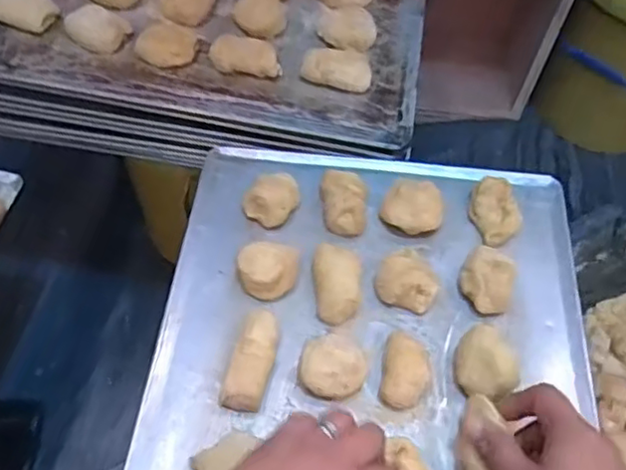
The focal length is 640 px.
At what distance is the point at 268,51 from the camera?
23.63 inches

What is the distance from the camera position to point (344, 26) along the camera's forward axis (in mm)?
645

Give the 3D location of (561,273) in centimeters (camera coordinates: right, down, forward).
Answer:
(20.8, 3.2, 53.3)

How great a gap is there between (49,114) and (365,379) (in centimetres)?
39.9

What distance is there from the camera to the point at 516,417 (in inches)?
16.85

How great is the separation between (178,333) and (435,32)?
0.804 metres

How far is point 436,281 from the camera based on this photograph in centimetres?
51.0

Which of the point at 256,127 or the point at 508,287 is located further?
the point at 256,127

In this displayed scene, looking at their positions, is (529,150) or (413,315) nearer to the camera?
(413,315)

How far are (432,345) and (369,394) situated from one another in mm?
65

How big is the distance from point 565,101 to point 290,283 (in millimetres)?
852

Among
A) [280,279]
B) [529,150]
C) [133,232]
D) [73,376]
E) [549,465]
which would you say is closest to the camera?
[549,465]

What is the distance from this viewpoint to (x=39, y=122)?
0.631 metres

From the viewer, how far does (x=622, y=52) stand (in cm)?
99.0

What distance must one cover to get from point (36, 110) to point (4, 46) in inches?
2.49

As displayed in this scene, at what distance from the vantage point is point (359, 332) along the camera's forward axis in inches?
19.80

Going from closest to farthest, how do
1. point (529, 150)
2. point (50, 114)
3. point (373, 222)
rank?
1. point (373, 222)
2. point (50, 114)
3. point (529, 150)

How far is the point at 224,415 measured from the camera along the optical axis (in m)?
0.466

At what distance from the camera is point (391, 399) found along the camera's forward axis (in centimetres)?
46.0

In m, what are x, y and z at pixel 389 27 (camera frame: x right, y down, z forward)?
(0.080, -0.217, 0.666)

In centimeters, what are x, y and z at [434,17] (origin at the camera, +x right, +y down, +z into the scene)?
(20.8, -37.2, 109.0)

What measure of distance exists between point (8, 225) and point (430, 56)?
74.4 centimetres

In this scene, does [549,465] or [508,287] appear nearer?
[549,465]
